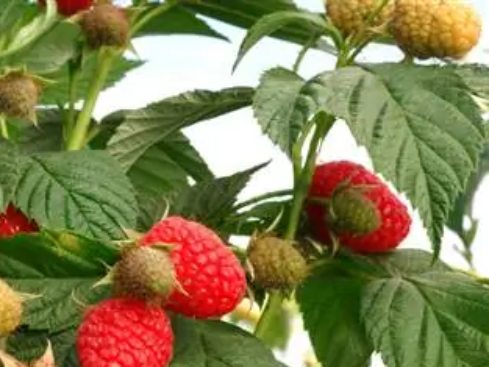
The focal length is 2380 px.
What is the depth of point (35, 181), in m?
0.556
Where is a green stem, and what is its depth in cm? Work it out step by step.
Position in the image: (91, 100)
Edges: (72, 150), (110, 49)
Apparent span = √((110 − 72)² + (150 − 49)²) = 108 px
Physical span ≈ 2.8 cm
Depth = focal length × physical span / apparent span = 2380 × 2.8 / 108 = 61.7 cm
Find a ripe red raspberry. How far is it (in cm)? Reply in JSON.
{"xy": [124, 350], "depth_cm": 51.4}
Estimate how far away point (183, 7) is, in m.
0.643
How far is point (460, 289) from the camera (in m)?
0.564
